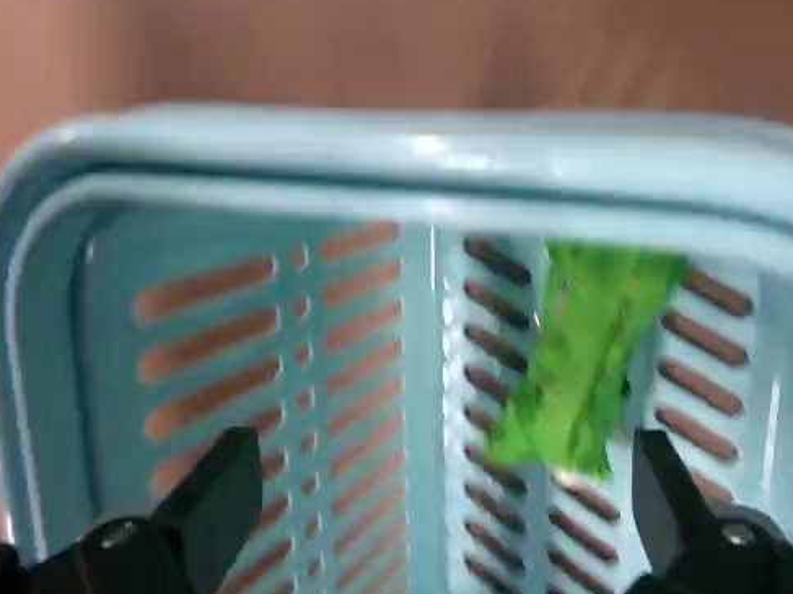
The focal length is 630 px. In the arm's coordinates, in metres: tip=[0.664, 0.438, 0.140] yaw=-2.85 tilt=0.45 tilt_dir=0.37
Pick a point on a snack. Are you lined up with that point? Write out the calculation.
Snack: pixel (582, 349)
Going straight down, the gripper lands at: (579, 316)
Offset right in the image: about 0.001 m
Offset up in the image: about -0.014 m
Image right, in the arm's axes = (cos(yaw), sin(yaw)) = (cos(-2.85), sin(-2.85)) = (-0.958, -0.287)
Image up, in the arm's axes = (-sin(yaw), cos(yaw)) = (0.287, -0.958)
Move = offset right * image right + offset up * image up = 0.001 * (-0.958, -0.287) + (-0.014) * (0.287, -0.958) = (-0.005, 0.013) m
New position = tip + move = (0.664, 0.438) + (-0.005, 0.013) = (0.659, 0.451) m
Distance to move = sqrt((-0.005)^2 + 0.013^2) = 0.014 m
Lined up (within 0.02 m)? 0.014 < 0.02, so yes
